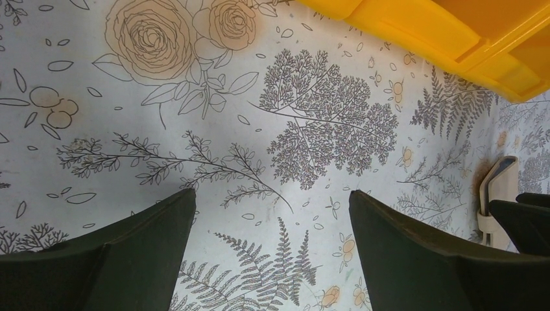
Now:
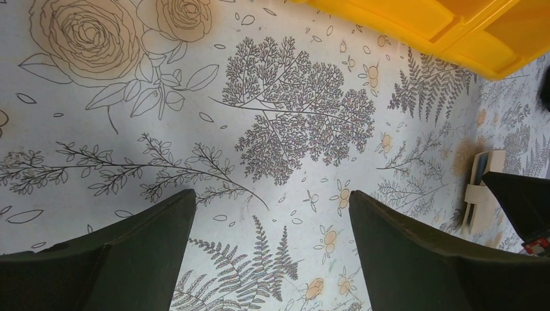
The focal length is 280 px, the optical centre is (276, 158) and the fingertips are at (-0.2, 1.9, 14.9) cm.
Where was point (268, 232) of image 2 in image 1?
[291, 234]
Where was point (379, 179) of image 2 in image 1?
[399, 192]
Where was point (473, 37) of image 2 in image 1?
[497, 60]
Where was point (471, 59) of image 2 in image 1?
[494, 81]
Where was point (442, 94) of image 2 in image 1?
[463, 113]
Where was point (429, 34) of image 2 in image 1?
[455, 54]
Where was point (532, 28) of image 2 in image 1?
out of view
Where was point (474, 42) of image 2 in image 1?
[498, 64]
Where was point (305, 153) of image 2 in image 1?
[330, 161]
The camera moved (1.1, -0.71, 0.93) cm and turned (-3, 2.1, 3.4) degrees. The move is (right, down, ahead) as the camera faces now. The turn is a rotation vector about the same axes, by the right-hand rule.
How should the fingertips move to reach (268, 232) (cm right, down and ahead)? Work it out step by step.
Same point in image 1: (291, 234)
Lens distortion: small
With the camera's turn undone = (291, 234) rotated by (3, -2.1, -3.4) degrees = (285, 218)
Shift in x = 285 - 268 = 17 px
Pixels from centre = 285 - 276 = 9 px
Depth = (focal length * move right - pixels from centre * move ahead) / shift = (280 * 1.1 - 9 * 0.93) / 17 = (308 - 8.37) / 17 = 299.63 / 17 = 17.6 cm
Right of the camera = (x - centre x) * depth / focal length = (268 - 276) * 17.6 / 280 = -0.5 cm
Down from the camera = (y - centre y) * depth / focal length = (232 - 158) * 17.6 / 280 = 4.7 cm
From the fingertips = (right, down, depth) - fingertips = (-0.5, 4.7, 17.6) - (-0.2, 1.9, 14.9) = (-0.3, 2.8, 2.7) cm
If I closed now, would that point be between the fingertips? no
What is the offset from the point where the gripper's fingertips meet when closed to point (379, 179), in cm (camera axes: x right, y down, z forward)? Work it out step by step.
Same point in image 1: (399, 192)
Lens distortion: small
With the camera's turn undone = (399, 192) rotated by (3, -2.1, -3.4) degrees = (388, 170)
Shift in x = 388 - 379 = 9 px, too small to triangulate
Depth ~ 24.2 cm
Right of the camera = (x - centre x) * depth / focal length = (379 - 276) * 24.2 / 280 = 8.9 cm
Down from the camera = (y - centre y) * depth / focal length = (179 - 158) * 24.2 / 280 = 1.8 cm
From the fingertips = (right, down, depth) - fingertips = (8.9, 1.8, 24.2) - (-0.2, 1.9, 14.9) = (9.1, -0.1, 9.3) cm
If I closed now, would that point be between the fingertips? no
